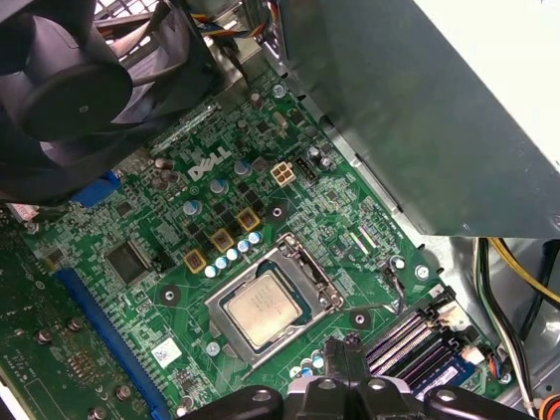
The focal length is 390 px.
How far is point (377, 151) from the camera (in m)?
0.198
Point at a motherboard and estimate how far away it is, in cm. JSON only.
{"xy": [241, 247], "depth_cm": 21.5}
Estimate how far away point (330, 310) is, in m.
0.218
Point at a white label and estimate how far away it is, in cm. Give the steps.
Pixel: (165, 351)
Opposite edges: (157, 359), (176, 345)
Apparent size = √((176 - 157)² + (359 - 345)²) = 24 px
Real size ≈ 1.3 cm
Distance = focal length × real size / apparent size = 390 × 1.3 / 24 = 21.1 cm
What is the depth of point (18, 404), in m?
0.143
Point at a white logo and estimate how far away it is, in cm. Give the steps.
Pixel: (205, 166)
Opposite edges: (191, 176), (225, 151)
Apparent size = √((225 - 191)² + (176 - 151)²) = 42 px
Real size ≈ 2.4 cm
Distance = focal length × real size / apparent size = 390 × 2.4 / 42 = 22.3 cm
